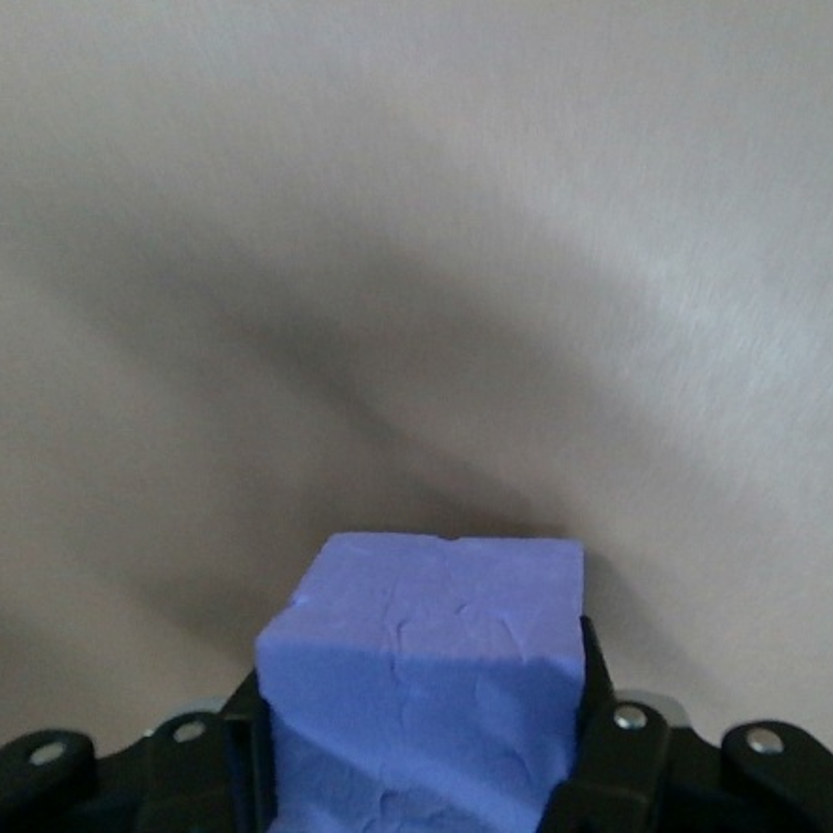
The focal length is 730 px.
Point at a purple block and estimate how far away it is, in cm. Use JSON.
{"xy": [420, 663], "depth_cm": 12.1}
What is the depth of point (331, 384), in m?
0.180
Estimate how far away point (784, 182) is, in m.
0.165
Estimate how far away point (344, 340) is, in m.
0.179
